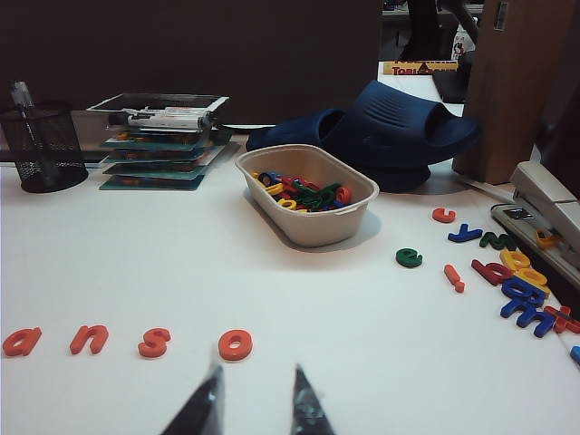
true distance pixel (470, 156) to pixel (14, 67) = 726 mm
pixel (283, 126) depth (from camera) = 586 mm
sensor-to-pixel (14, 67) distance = 681 mm
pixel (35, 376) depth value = 283 mm
